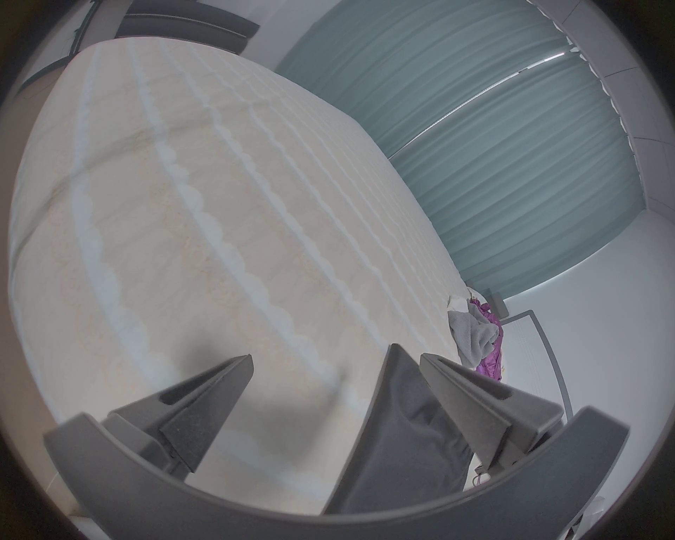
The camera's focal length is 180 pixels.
1. What depth would a depth sensor at the camera report for point (262, 161)? Reply in plain English.
Around 18.2 cm.
2. distance from camera to point (422, 249)? Reply in plain English.
Depth: 54.3 cm.
3. Could you work out the distance between point (262, 161) and point (422, 249)? Reply in plain English.
My estimate is 51.2 cm.
4. How far does point (272, 119) sit from point (249, 217)? Reply in plain English.
Best guess: 22.7 cm.
